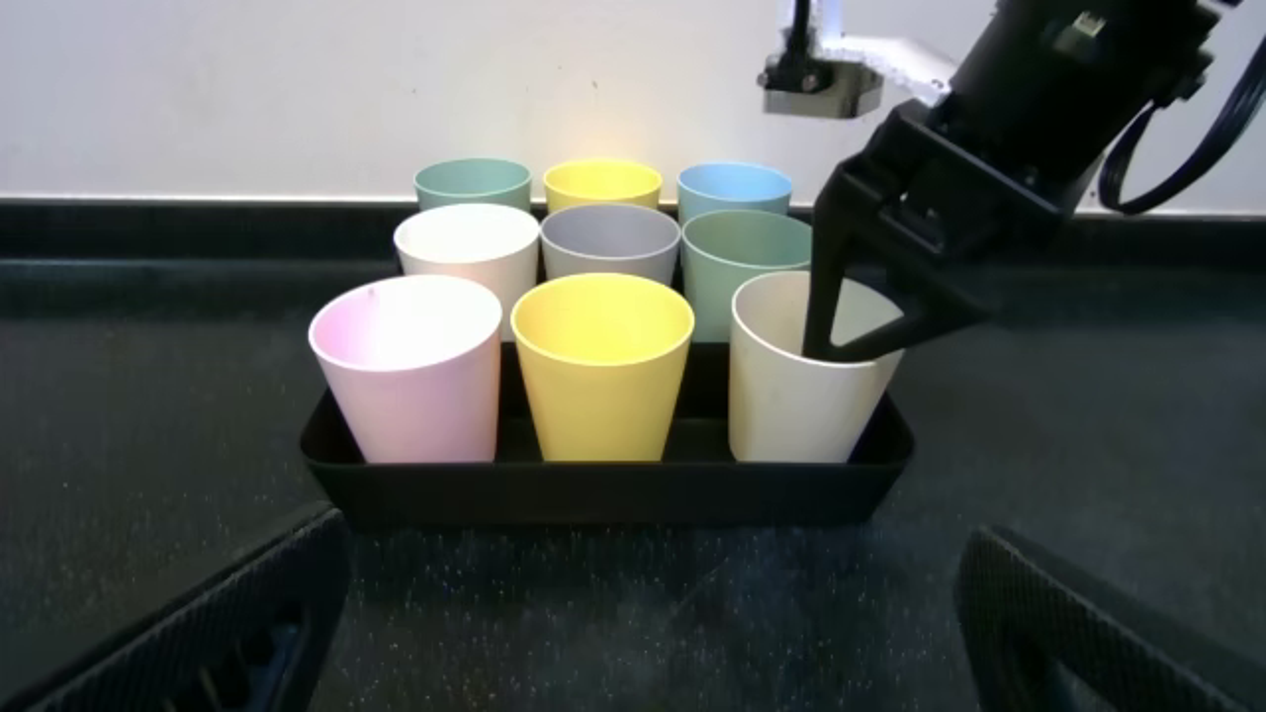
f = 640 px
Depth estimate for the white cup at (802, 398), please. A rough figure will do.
10 in.
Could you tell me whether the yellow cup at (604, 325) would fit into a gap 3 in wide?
Yes.
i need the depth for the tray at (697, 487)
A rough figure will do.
10 in.
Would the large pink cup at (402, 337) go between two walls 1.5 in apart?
No.
